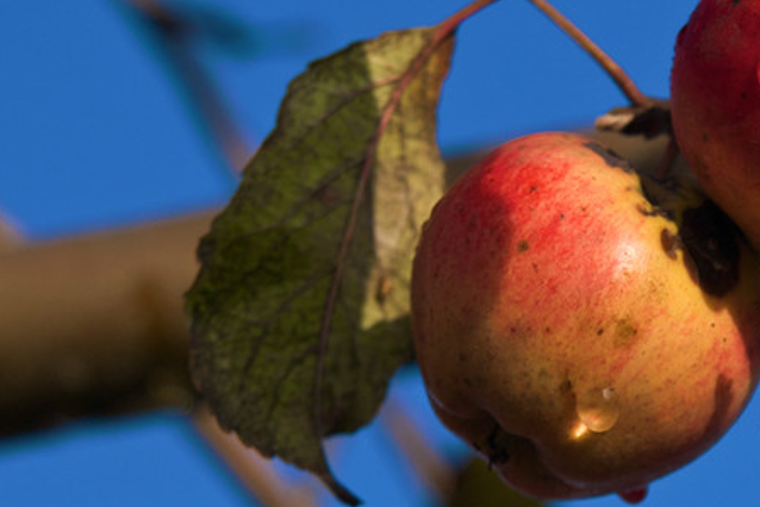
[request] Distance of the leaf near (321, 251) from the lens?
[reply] Depth: 0.350 meters.
